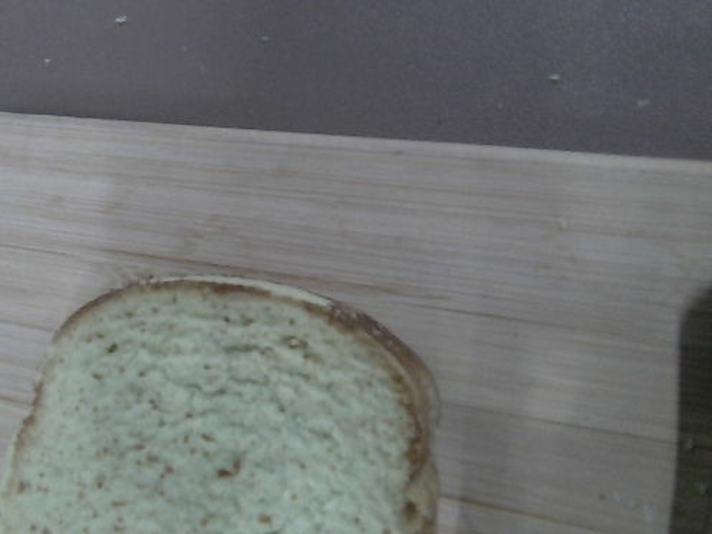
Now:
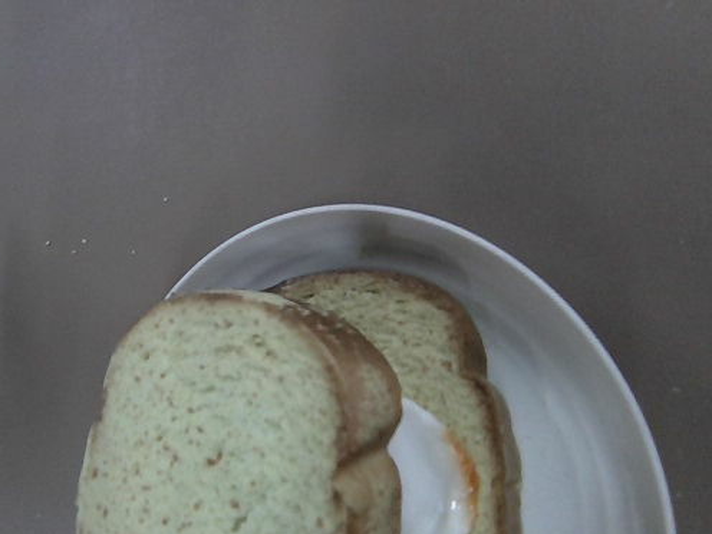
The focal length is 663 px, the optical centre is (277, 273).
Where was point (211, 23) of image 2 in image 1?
out of view
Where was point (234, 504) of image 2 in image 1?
moved
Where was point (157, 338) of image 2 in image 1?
moved
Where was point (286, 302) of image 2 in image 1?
moved
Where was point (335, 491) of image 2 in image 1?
moved
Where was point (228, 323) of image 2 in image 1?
moved
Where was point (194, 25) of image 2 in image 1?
out of view
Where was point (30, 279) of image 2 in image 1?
out of view
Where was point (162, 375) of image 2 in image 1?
moved
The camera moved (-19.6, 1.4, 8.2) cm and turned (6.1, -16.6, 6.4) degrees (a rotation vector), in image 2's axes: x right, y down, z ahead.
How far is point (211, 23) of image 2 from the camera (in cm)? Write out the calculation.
Match in image 1: out of view, so can't triangulate
Estimated depth ≈ 30.2 cm
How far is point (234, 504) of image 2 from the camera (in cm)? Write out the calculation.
Match in image 1: it moved, so can't triangulate
Estimated depth ≈ 14.7 cm
